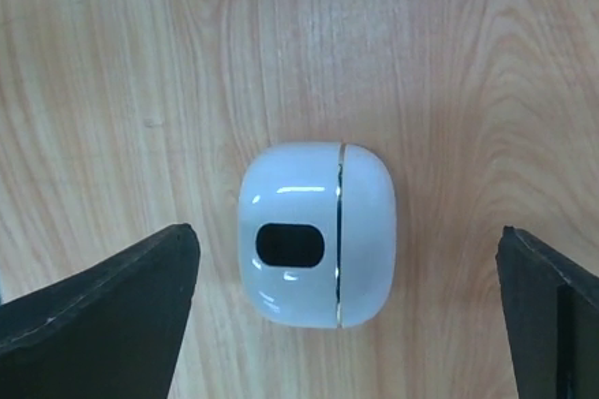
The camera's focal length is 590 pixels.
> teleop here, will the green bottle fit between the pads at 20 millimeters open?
The camera can't see the green bottle from here.
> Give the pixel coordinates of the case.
(x=317, y=234)
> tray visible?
No
